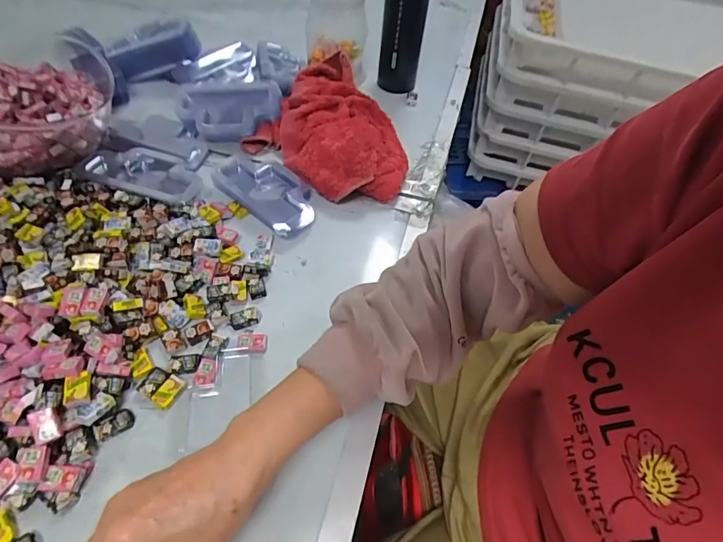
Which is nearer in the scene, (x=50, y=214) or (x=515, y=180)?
(x=50, y=214)

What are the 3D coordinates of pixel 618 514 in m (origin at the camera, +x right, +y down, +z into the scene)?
(0.125, 0.119, 0.210)

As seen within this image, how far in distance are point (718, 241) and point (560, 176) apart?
96 mm

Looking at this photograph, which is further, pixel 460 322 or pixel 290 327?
pixel 290 327

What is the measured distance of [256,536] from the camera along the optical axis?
324 mm

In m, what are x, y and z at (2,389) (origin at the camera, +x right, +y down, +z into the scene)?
(-0.277, 0.092, 0.333)

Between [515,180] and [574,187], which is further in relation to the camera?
[515,180]

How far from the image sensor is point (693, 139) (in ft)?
0.616

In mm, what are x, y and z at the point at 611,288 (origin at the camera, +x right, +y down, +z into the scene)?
(134, 9, 230)

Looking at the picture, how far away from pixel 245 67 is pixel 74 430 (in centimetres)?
55.9

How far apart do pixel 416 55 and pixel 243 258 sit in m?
0.466

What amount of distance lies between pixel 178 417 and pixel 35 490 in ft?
0.345

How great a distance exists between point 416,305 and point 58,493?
0.300m

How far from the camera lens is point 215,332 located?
418 mm

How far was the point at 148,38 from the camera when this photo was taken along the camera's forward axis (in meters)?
0.631

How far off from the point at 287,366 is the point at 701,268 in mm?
324

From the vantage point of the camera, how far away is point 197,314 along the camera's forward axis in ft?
1.396

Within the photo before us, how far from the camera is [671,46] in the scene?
946mm

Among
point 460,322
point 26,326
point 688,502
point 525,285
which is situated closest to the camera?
point 688,502

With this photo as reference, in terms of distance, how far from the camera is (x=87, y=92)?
548 mm

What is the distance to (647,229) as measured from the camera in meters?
0.210

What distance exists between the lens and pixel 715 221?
0.591 ft

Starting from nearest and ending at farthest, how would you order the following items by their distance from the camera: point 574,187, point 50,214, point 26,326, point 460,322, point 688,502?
point 688,502, point 574,187, point 460,322, point 26,326, point 50,214
